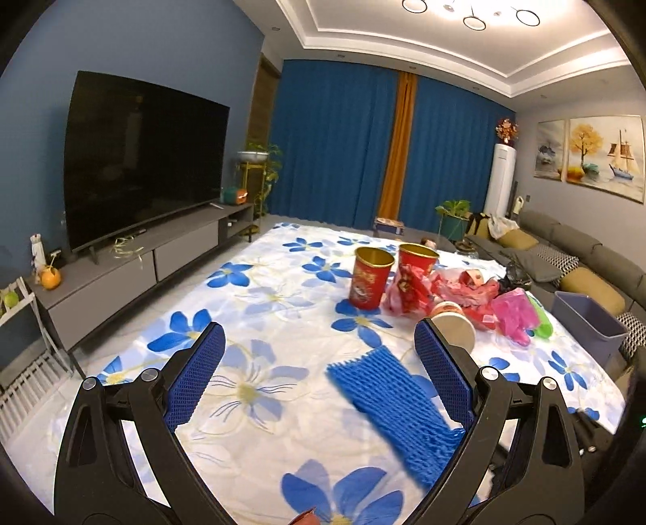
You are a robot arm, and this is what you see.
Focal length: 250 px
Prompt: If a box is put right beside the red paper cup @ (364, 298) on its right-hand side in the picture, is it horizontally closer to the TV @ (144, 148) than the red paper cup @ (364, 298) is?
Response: no

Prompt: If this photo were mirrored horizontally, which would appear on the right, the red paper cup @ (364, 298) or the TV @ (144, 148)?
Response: the TV

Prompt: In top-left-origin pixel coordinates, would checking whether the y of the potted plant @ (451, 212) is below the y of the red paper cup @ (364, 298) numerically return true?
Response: yes

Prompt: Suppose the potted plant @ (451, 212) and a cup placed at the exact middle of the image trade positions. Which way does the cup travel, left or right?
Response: right

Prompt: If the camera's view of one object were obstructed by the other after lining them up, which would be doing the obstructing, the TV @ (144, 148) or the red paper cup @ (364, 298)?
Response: the red paper cup

